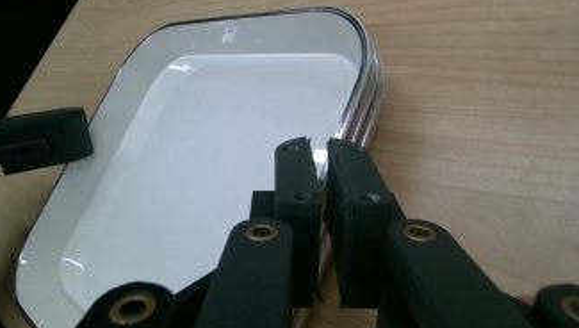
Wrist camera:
How far is point 16,227 located from point 40,227, in inches? A rough figure will do. Number only.
4
Along the viewing direction, how far away is point 257,147, in inches? A rough figure will do. Number only.
7
What's the distance to point 478,177 from the camera position, in inches? A rough figure will do. Number only.
5
Find the distance between point 478,177 and point 301,86. Use inches. A rough figure will do. Number only.
3
Kindly provide the distance between point 257,147 and point 164,241. Use inches. A rough figure will do. Number only.
2
Relative to the camera, is point 16,227 nearer than point 205,125? Yes or no?
No.
what depth is point 164,241 at
Use inches. A rough figure will do. Number only.
7
